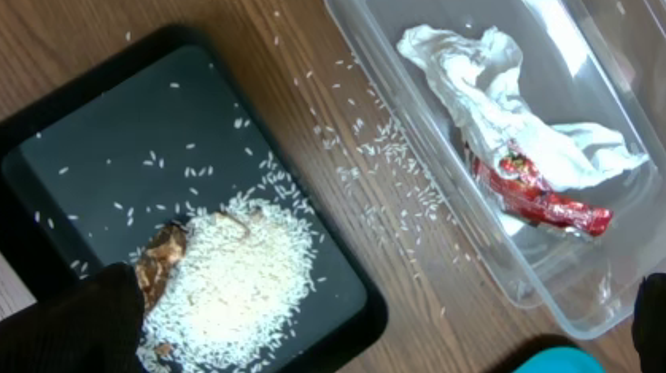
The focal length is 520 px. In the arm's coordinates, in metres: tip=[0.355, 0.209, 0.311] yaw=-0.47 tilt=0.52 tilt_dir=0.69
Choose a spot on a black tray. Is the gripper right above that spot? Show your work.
Black tray: pixel (154, 102)
Where the gripper would land: (300, 160)
Error right in the image: about -0.108 m
Error up in the image: about 0.044 m
Image right, in the arm's axes = (cos(yaw), sin(yaw)) = (cos(-0.47), sin(-0.47)) = (0.892, -0.453)
Image up, in the arm's axes = (-sin(yaw), cos(yaw)) = (0.453, 0.892)
Move = error right * image right + error up * image up = -0.108 * (0.892, -0.453) + 0.044 * (0.453, 0.892) = (-0.076, 0.088) m
New position = tip + move = (0.355, 0.209) + (-0.076, 0.088) = (0.279, 0.297) m
Distance to move = sqrt((-0.076)^2 + 0.088^2) = 0.116 m
Lined up (within 0.02 m)? 0.116 >= 0.02, so no
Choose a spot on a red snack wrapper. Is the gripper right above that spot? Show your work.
Red snack wrapper: pixel (533, 202)
Where the gripper would land: (300, 160)
Error right in the image: about 0.176 m
Error up in the image: about -0.032 m
Image right, in the arm's axes = (cos(yaw), sin(yaw)) = (cos(-0.47), sin(-0.47)) = (0.892, -0.453)
Image up, in the arm's axes = (-sin(yaw), cos(yaw)) = (0.453, 0.892)
Move = error right * image right + error up * image up = 0.176 * (0.892, -0.453) + (-0.032) * (0.453, 0.892) = (0.142, -0.108) m
New position = tip + move = (0.355, 0.209) + (0.142, -0.108) = (0.497, 0.101) m
Distance to move = sqrt(0.142^2 + (-0.108)^2) = 0.178 m
Lined up (within 0.02 m)? 0.178 >= 0.02, so no
